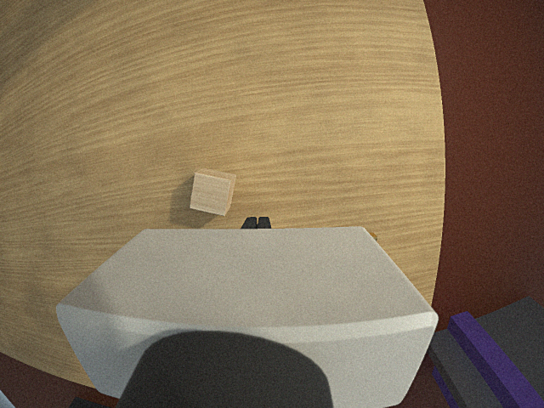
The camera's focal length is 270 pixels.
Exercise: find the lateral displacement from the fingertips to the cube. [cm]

left 3.7cm

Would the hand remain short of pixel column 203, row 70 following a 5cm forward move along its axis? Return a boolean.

true

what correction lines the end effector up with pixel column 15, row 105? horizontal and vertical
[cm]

left 30.5cm and up 11.5cm

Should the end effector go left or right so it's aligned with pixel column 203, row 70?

left

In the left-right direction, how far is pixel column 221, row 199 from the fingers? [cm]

left 3.0cm

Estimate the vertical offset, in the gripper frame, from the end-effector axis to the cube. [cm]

up 1.0cm

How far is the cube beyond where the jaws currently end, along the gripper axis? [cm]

4.9cm

